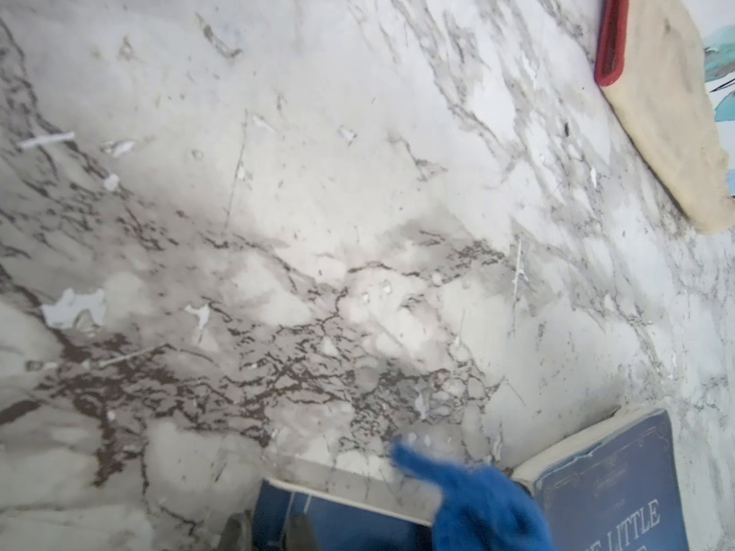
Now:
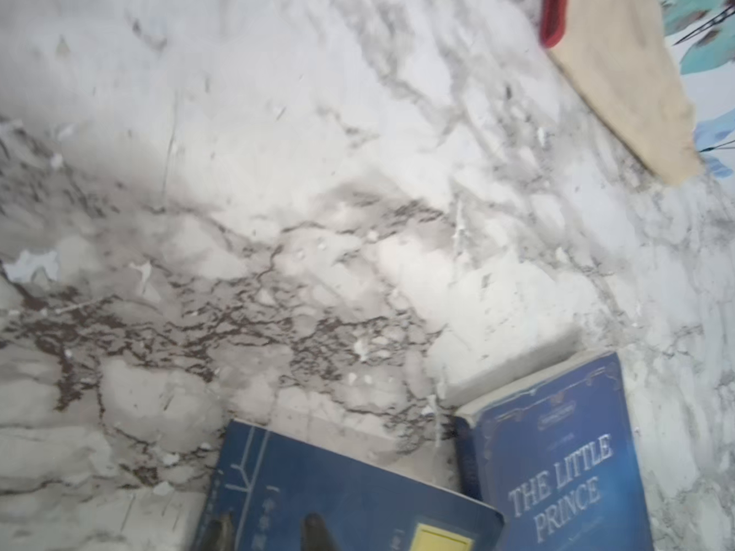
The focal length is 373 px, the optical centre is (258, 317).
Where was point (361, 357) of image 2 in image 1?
[422, 415]
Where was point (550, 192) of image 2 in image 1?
[600, 236]
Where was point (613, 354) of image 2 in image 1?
[663, 412]
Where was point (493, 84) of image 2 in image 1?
[552, 120]
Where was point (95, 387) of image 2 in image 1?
[139, 456]
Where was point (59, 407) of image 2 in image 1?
[96, 482]
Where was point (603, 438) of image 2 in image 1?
[652, 504]
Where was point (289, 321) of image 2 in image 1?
[351, 374]
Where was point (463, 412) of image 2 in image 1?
[522, 478]
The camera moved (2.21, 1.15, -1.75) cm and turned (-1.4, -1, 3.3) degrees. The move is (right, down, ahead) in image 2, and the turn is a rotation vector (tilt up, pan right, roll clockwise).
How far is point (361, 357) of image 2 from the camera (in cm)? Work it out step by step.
Match in image 1: (422, 415)
Lens distortion: small
With the camera's turn undone = (422, 415) rotated by (1.4, 1, -3.3) degrees = (434, 396)
Disparity in x = 434 - 361 = 73 px
Pixels from centre = 434 - 258 = 176 px
Depth = (focal length · move right - pixels from centre · move ahead) / disparity = (373 · 2.21 - 176 · (-1.75)) / 73 = (824.33 - (-308)) / 73 = 1132.33 / 73 = 15.5 cm
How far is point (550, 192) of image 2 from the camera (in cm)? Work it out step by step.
Match in image 1: (600, 236)
Lens distortion: small, but non-square pixels can throw off triangulation
Estimated depth ≈ 24.1 cm
